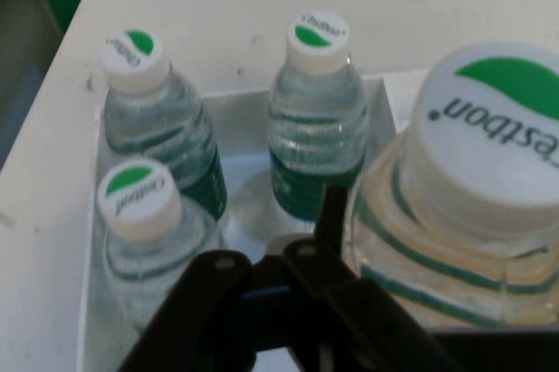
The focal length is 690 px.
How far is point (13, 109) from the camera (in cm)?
93.2
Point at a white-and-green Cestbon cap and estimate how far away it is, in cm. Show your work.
Position in the image: (138, 198)
Endpoints: (121, 163), (158, 238)
Apparent span = √((158 - 121)² + (238 - 163)²) = 84 px
Actual span ≈ 3.5 cm
Distance = focal length · actual span / apparent span = 690 · 3.5 / 84 = 28.8 cm
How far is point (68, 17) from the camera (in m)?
0.904
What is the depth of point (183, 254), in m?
0.310
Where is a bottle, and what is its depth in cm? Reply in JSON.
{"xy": [158, 229], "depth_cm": 29.1}
